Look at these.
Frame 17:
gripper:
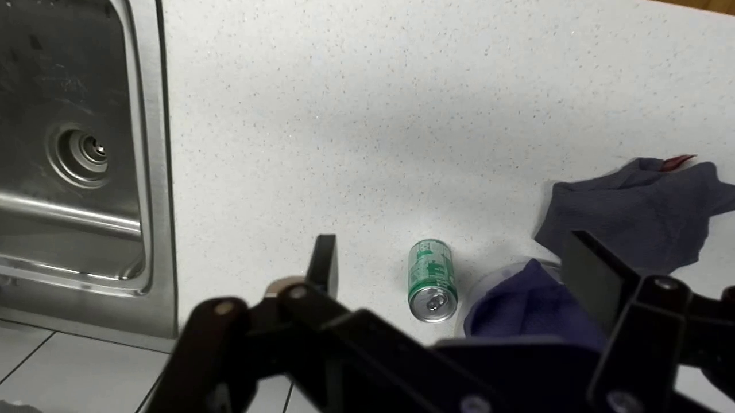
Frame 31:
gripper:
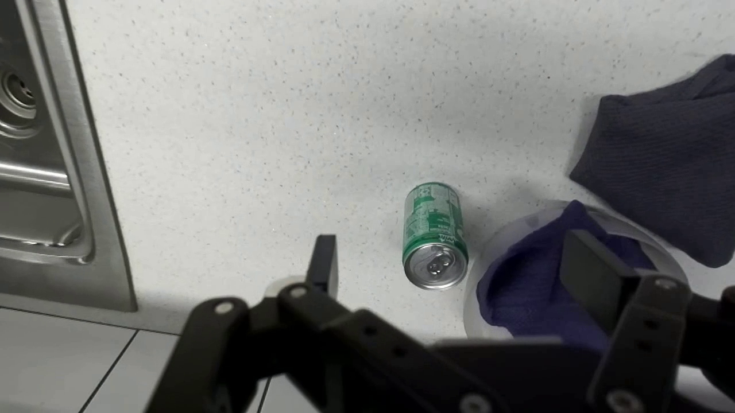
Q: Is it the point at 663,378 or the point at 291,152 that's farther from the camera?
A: the point at 291,152
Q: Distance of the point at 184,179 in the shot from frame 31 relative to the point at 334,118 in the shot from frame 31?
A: 18.3 cm
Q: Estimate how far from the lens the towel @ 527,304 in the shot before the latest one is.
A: 51.0 cm
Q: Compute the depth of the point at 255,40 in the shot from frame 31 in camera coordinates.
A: 37.0 cm
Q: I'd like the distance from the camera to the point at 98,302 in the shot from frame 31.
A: 56.3 cm
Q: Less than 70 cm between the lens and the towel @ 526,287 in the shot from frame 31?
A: yes
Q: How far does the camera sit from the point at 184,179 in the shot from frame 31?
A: 45.4 cm
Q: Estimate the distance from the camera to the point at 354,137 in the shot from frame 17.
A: 50.2 cm
